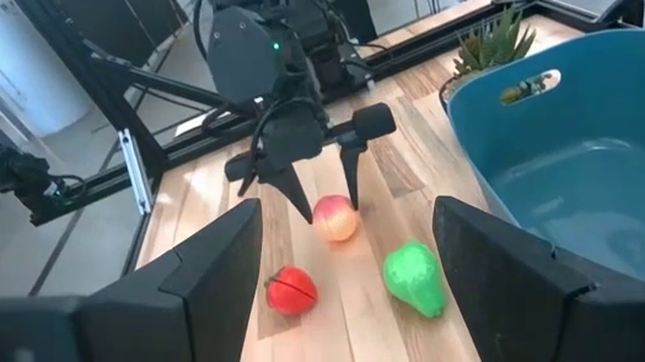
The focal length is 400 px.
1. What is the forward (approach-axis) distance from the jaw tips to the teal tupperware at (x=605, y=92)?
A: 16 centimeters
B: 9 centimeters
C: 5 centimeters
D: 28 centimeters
D
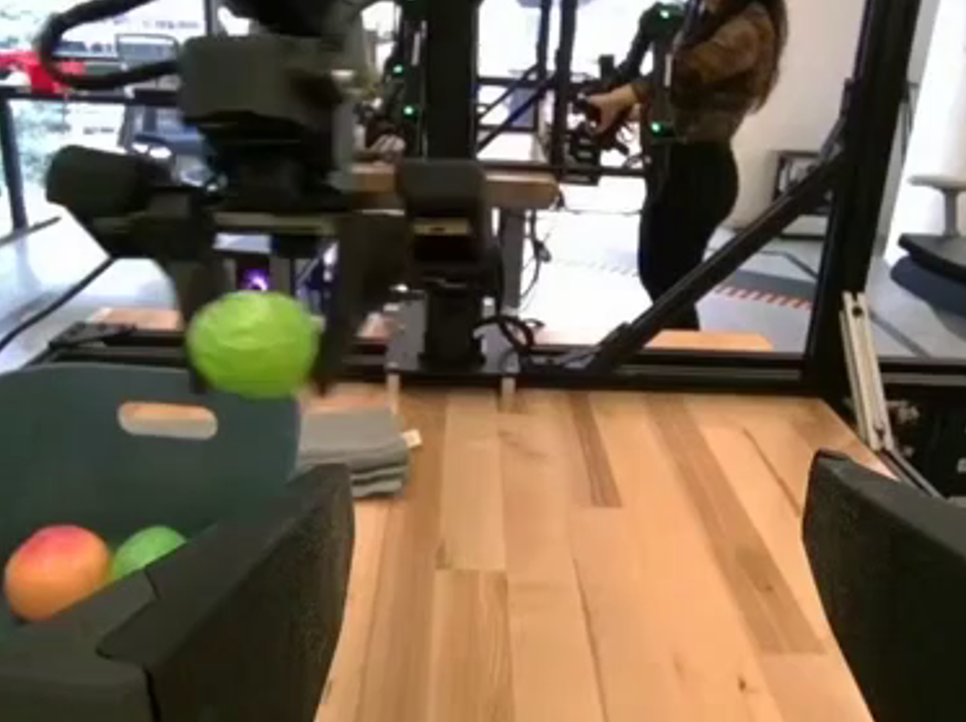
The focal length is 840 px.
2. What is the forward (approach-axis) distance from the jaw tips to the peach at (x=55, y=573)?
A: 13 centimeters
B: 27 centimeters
B
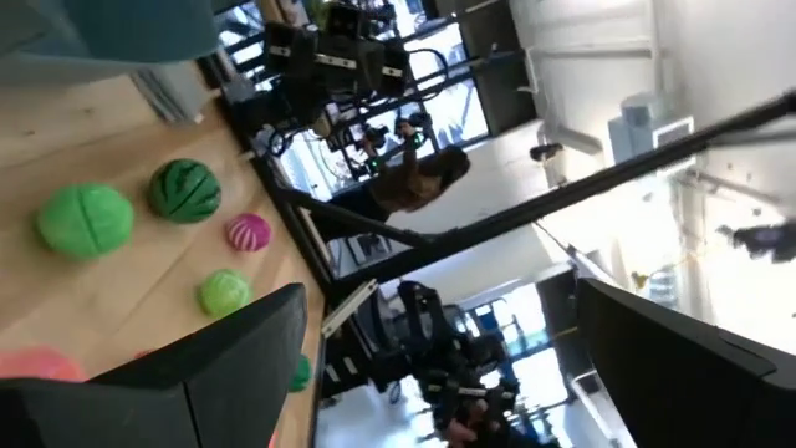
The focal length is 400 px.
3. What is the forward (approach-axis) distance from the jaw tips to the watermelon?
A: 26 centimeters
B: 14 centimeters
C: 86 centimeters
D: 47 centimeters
A
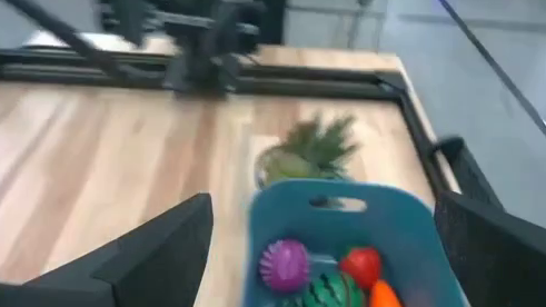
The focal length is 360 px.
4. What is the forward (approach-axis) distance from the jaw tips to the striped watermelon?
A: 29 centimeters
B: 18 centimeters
B
